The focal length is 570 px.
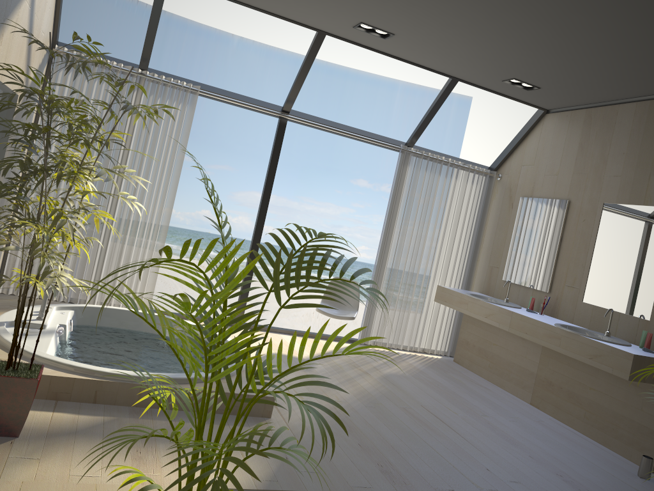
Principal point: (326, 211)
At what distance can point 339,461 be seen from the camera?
2903 millimetres

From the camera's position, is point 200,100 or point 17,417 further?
point 200,100

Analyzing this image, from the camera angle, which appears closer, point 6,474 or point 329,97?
point 6,474

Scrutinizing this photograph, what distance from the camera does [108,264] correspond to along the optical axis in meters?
4.86

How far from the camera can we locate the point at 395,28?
173 inches

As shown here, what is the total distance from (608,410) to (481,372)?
4.98 feet

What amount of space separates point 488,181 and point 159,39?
36.7 feet

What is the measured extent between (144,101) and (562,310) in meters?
4.09

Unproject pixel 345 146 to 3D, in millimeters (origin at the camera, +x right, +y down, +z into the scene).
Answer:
(519, -1846, 16120)

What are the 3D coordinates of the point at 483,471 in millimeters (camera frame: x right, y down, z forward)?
(886, 1468, 3196)

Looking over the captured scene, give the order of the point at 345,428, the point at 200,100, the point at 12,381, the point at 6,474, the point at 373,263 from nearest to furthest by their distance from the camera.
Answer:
the point at 345,428 < the point at 6,474 < the point at 12,381 < the point at 200,100 < the point at 373,263

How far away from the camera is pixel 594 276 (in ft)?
15.7

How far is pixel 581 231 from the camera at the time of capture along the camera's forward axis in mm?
4994

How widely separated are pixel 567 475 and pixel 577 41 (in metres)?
2.81

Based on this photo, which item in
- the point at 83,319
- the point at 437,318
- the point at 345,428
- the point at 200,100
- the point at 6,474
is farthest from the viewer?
the point at 200,100

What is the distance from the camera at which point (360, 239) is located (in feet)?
53.1

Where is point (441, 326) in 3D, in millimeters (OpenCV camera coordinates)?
(1228, 1229, 6057)

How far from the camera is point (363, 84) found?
16160 millimetres

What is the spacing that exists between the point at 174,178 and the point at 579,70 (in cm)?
348

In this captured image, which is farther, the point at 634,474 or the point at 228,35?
the point at 228,35

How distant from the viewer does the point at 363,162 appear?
16.2 m

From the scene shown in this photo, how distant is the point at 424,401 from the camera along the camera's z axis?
4.31 m

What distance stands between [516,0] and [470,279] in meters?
3.41
